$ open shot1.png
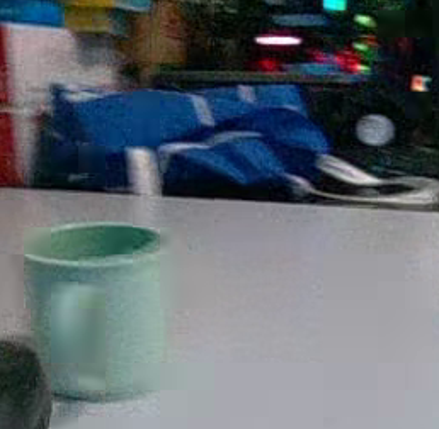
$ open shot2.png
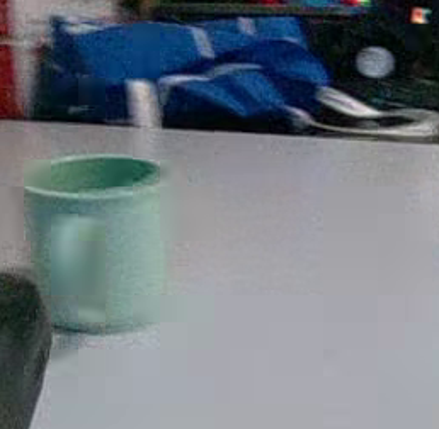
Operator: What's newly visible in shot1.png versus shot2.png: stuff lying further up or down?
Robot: Up.
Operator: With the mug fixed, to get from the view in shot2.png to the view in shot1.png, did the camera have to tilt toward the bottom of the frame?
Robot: No.
